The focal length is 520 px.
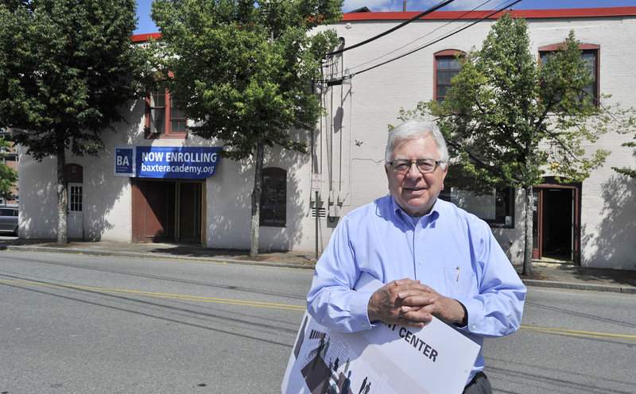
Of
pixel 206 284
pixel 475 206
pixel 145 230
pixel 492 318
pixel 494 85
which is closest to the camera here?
pixel 492 318

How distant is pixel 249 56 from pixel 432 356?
42.5ft

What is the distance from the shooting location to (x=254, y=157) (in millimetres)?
18234

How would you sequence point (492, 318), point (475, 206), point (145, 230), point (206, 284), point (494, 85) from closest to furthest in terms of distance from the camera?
1. point (492, 318)
2. point (206, 284)
3. point (494, 85)
4. point (475, 206)
5. point (145, 230)

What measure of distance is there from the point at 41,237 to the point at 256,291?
1504 centimetres

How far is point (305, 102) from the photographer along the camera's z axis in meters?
15.1

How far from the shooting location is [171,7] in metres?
14.9

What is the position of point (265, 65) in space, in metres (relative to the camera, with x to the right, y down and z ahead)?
(-1.38, -3.43, 13.66)

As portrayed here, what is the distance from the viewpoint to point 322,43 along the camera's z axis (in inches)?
587

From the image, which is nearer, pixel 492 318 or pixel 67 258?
pixel 492 318

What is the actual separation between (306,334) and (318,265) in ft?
1.02

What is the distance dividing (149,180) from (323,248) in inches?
301

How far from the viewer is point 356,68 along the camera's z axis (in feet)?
56.4

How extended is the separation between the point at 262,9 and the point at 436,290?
14274mm

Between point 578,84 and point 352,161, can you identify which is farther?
point 352,161

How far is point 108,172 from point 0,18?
6373mm

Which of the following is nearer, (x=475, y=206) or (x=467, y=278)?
(x=467, y=278)

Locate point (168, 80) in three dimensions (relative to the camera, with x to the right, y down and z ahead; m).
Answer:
(-4.49, -3.49, 15.68)

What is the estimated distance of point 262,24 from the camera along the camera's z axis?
15062mm

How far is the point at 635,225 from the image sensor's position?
1501cm

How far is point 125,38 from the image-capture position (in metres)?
17.7

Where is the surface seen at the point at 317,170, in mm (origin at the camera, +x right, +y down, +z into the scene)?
(-13, -897, 17625)

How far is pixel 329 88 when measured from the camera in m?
17.4
